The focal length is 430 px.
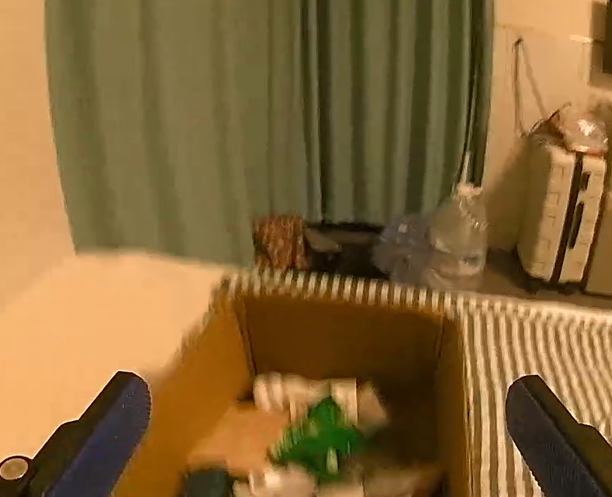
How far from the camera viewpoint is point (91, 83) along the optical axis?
2.449 ft

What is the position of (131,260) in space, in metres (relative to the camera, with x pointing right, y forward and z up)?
(-0.312, 0.732, -0.022)

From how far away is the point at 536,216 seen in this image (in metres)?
1.655

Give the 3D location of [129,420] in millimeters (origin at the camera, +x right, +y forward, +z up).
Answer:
(-42, 92, -41)

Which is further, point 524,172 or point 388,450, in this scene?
point 524,172

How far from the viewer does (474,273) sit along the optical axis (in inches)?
63.98

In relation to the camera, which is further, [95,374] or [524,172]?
[524,172]

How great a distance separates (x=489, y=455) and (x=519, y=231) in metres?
1.810

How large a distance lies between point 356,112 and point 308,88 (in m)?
0.269

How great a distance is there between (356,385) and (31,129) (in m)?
0.595

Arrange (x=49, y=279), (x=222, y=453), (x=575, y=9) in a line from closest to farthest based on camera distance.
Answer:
(x=222, y=453), (x=49, y=279), (x=575, y=9)

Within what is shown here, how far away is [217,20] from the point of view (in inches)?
45.60

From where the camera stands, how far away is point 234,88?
1334 mm

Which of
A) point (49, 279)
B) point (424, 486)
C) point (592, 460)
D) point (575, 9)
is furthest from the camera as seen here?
point (575, 9)

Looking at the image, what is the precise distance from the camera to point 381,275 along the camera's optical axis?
5.749 feet

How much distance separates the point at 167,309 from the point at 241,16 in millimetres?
1118

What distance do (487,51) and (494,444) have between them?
1.837m

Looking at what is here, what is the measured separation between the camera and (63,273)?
68.3 cm

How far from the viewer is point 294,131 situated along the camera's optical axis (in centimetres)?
202.8

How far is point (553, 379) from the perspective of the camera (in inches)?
17.71

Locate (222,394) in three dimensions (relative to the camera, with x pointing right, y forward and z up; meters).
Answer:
(-0.076, 0.376, -0.133)

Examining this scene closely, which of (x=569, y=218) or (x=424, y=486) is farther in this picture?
(x=569, y=218)

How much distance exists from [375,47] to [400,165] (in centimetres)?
59.5
